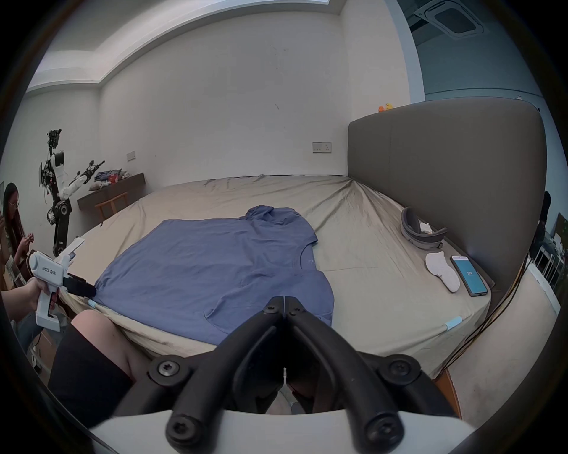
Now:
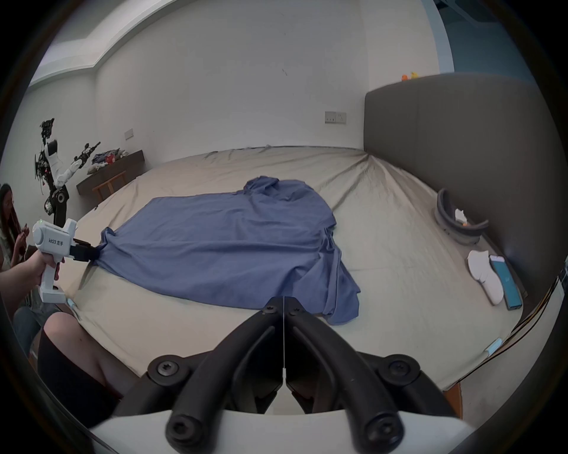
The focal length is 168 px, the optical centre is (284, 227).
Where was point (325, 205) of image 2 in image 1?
[310, 227]
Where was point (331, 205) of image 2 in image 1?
[314, 227]
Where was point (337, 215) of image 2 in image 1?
[318, 234]
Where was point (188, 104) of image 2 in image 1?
[189, 133]
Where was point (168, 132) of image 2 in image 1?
[169, 158]
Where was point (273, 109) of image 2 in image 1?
[266, 141]
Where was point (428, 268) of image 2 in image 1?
[388, 267]
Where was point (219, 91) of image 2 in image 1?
[217, 122]
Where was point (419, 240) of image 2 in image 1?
[383, 249]
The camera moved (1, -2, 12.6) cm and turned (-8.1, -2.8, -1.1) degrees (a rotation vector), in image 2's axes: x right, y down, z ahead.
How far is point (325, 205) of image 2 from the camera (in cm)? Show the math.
Match in image 1: (310, 227)
Lens distortion: small
Corrected for the turn = (310, 227) rotated by (8.1, 2.8, 1.1) degrees = (319, 204)
Parallax in x = 319 - 325 = -6 px, too small to triangulate
Depth ≈ 38.5 cm
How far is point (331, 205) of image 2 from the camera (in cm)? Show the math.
Match in image 1: (314, 227)
Lens distortion: small
Corrected for the turn = (314, 227) rotated by (8.1, 2.8, 1.1) degrees = (323, 204)
Parallax in x = 323 - 331 = -8 px, too small to triangulate
Depth ≈ 41.8 cm
